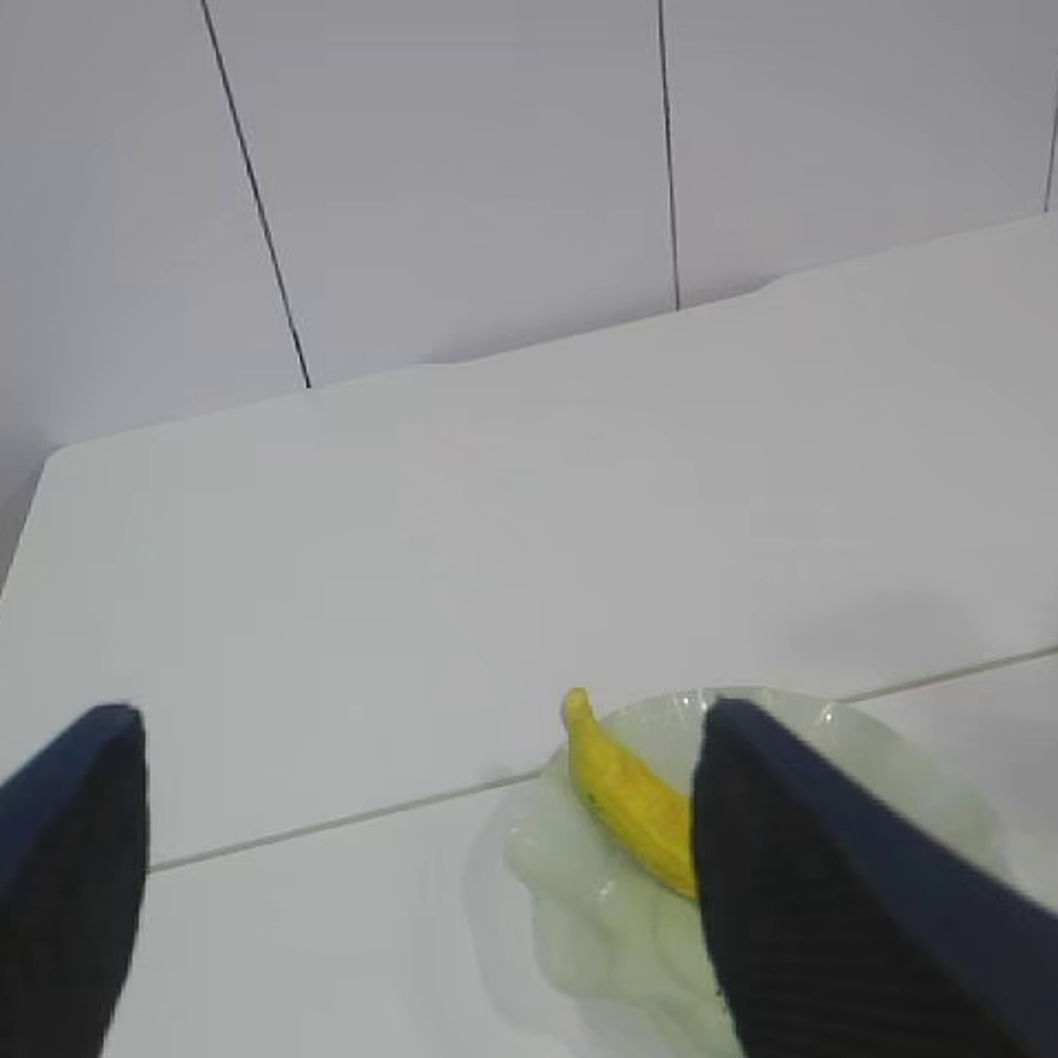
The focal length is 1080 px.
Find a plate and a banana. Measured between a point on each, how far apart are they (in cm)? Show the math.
Plate: pixel (613, 935), depth ~ 53.0 cm
Banana: pixel (629, 799), depth ~ 54.9 cm
Difference across the image ~ 6.2 cm
Depth difference = 54.9 - 53.0 = 1.9 cm
Distance = sqrt(difference across the image**2 + depth difference**2) = sqrt(6.2**2 + 1.9**2) = 6.5 cm
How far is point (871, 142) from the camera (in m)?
1.082
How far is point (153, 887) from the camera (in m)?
0.626
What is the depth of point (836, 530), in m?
0.782
